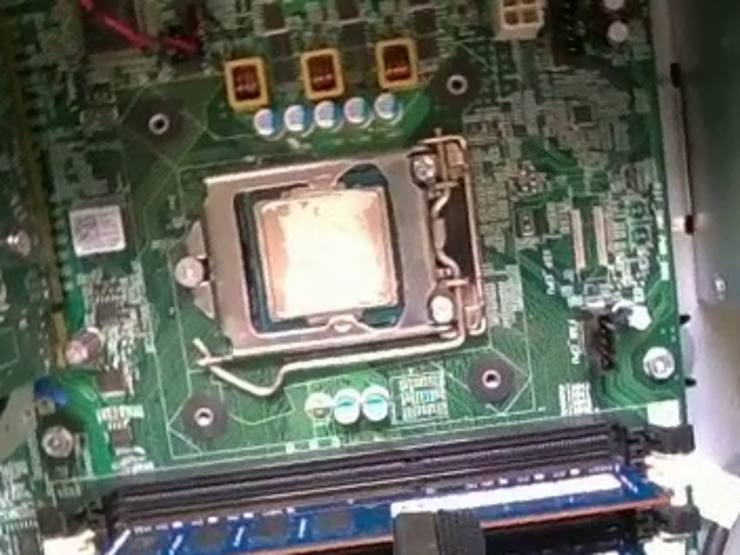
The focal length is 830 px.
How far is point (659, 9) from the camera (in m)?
0.21
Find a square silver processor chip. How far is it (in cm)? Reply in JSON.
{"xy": [329, 265], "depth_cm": 20.7}
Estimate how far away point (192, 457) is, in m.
0.22
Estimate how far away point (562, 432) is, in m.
0.21
